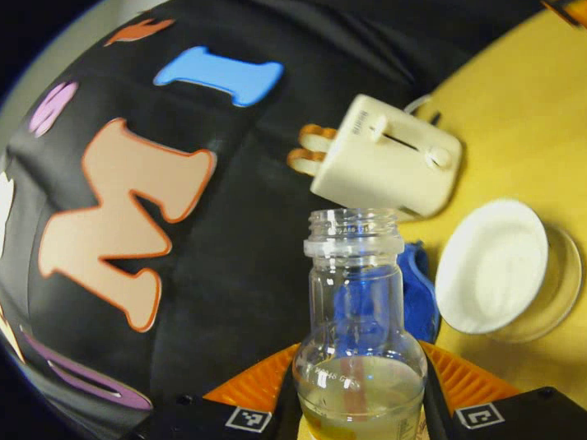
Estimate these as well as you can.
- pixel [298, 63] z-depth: 443 millimetres.
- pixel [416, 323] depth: 227 millimetres.
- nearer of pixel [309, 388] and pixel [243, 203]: Pixel [309, 388].
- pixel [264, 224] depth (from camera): 473 millimetres.
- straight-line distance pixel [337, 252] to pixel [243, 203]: 399 millimetres.
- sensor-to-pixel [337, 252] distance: 92 millimetres.
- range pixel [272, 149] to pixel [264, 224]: 168 millimetres.
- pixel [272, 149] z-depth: 501 millimetres.
